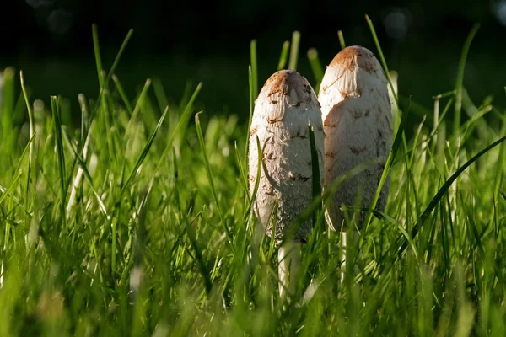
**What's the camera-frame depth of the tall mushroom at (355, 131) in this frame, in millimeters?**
567 millimeters

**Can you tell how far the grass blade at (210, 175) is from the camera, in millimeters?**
574 millimeters

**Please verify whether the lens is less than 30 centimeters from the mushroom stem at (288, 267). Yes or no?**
no

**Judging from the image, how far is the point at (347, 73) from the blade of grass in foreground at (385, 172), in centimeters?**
7 centimeters

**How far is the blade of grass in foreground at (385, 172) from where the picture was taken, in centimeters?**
56 centimeters

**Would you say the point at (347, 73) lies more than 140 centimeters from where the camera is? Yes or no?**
no

